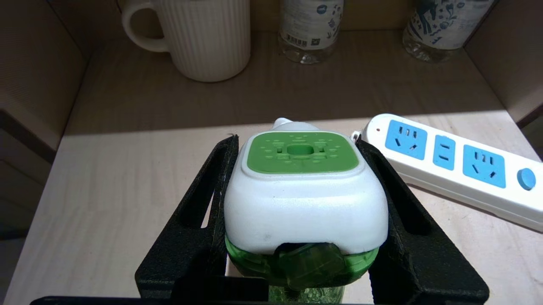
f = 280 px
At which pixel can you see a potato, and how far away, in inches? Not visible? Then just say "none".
none
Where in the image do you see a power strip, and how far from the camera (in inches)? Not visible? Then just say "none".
(462, 165), 9.0 inches
